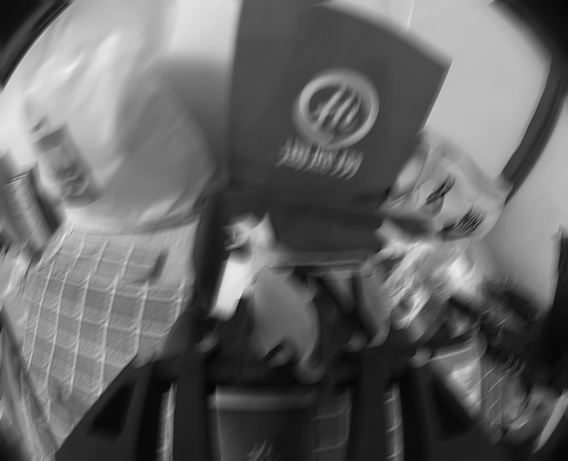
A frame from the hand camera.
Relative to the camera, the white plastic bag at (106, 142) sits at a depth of 4.4 in.
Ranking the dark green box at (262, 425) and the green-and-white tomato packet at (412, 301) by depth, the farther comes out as the green-and-white tomato packet.
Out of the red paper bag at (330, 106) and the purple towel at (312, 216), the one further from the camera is the purple towel.
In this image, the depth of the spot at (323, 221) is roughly 11.4 in.
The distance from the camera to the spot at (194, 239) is 8.3 in.
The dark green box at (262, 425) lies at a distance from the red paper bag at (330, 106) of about 11.0 in.
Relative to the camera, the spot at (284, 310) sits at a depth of 3.8 in.
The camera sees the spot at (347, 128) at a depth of 8.1 in.
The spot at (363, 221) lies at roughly 11.7 in from the camera.
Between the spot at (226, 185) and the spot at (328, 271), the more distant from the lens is the spot at (226, 185).
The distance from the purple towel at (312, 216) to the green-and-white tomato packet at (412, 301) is 6.8 in.
